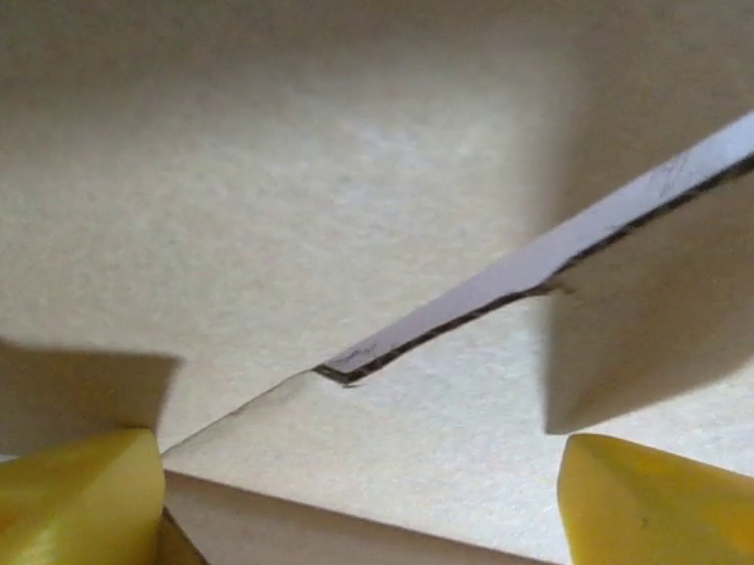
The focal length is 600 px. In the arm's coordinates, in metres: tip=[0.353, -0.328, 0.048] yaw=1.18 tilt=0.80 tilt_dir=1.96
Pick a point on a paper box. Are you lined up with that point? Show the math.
Paper box: at (210, 143)
Where the gripper would land if lowered straight down: (330, 450)
Offset right in the picture ≈ -0.036 m
Offset up in the picture ≈ 0.042 m
Picture right, in the arm's axes = (cos(yaw), sin(yaw)) = (cos(1.18), sin(1.18)) = (0.381, 0.925)
Picture up, in the arm's axes = (-sin(yaw), cos(yaw)) = (-0.925, 0.381)
Move = offset right × picture right + offset up × picture up = -0.036 × (0.381, 0.925) + 0.042 × (-0.925, 0.381) = (-0.053, -0.017) m
Goal = tip + move = (0.353, -0.328) + (-0.053, -0.017) = (0.300, -0.345) m
Length of the move = √((-0.053)² + (-0.017)²) = 0.056 m
Lined up (within 0.02 m)? 0.056 ≥ 0.02, so no
